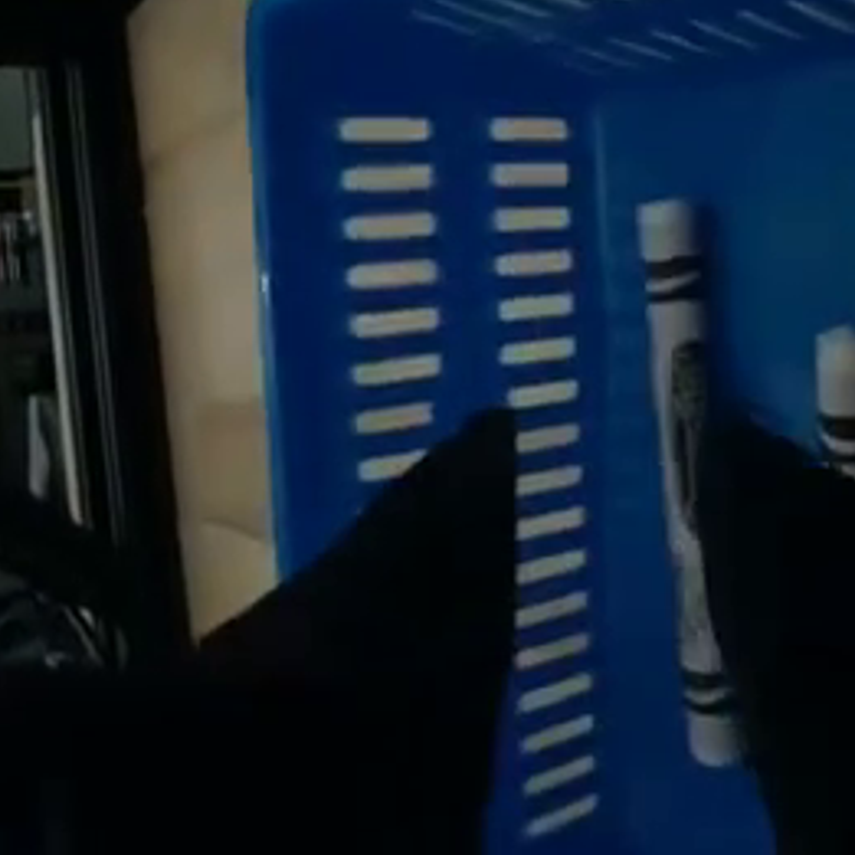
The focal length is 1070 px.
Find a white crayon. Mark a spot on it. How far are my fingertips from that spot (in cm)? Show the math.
Where the fingertips would meet: pixel (620, 460), depth ~ 11.0 cm
White crayon: pixel (669, 250), depth ~ 16.4 cm
Ahead = object depth - fingertip depth = 16.4 - 11.0 = 5.4 cm
Right of the fingertips ~ 1.3 cm
Down from the fingertips ~ -2.3 cm
Distance = sqrt(ahead**2 + right**2 + down**2) = sqrt(5.4**2 + 1.3**2 + (-2.3)**2) = 6.0 cm
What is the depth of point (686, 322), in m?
0.165
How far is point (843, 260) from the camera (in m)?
0.144
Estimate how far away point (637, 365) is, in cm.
17.9
